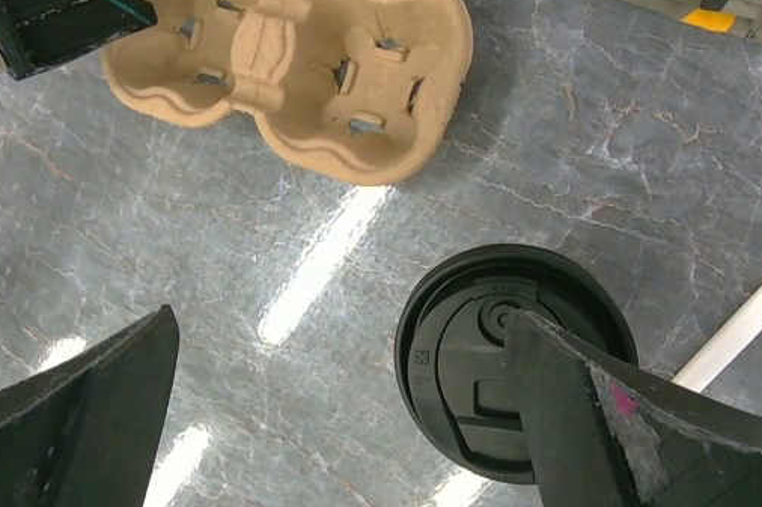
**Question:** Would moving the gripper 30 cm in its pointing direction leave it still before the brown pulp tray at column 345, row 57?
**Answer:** no

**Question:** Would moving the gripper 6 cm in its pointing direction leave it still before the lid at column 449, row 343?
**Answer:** no

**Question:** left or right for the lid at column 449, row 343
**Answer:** right

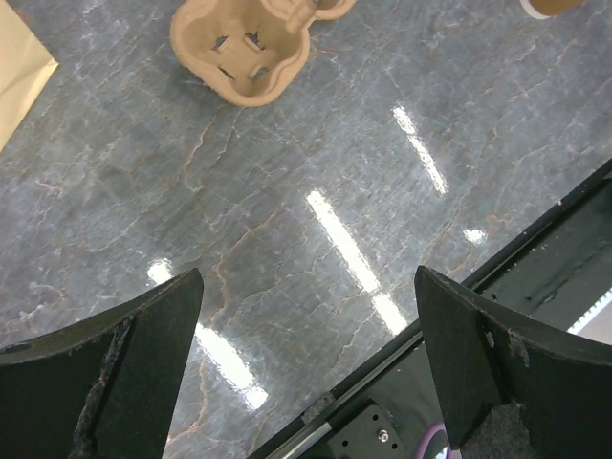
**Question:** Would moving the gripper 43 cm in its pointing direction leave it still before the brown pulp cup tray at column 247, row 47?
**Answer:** no

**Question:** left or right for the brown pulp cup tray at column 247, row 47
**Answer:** left

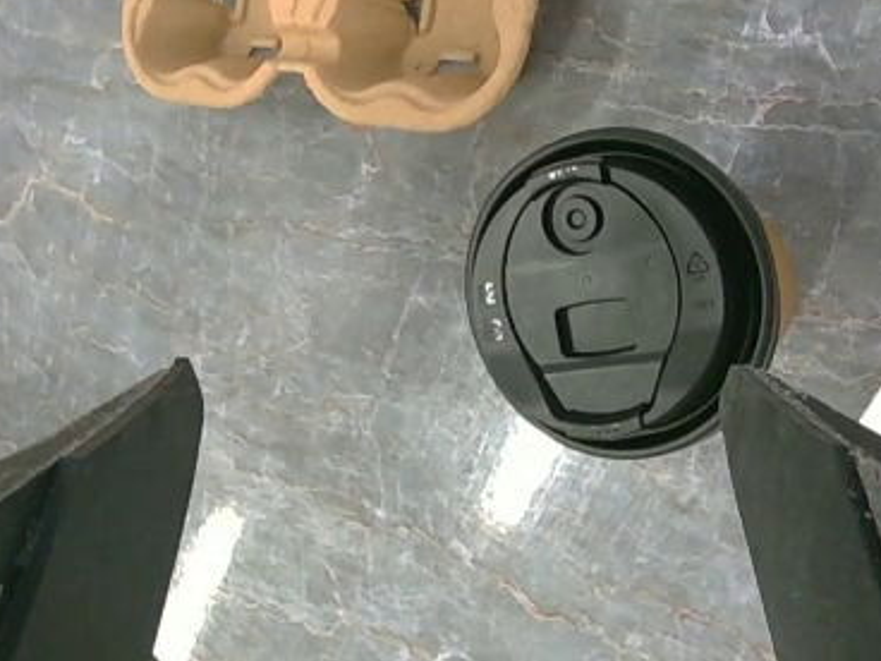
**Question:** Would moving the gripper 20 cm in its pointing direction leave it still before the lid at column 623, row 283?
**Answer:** no

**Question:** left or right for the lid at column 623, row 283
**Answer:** right

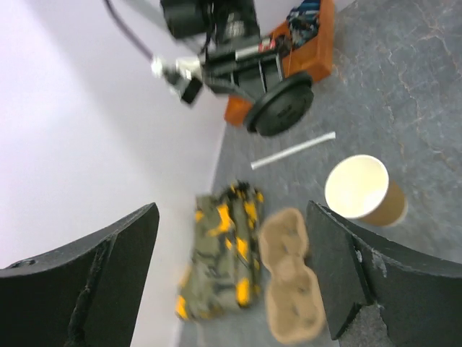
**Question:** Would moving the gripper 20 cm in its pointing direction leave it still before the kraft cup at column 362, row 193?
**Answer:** no

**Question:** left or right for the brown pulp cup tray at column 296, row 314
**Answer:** right

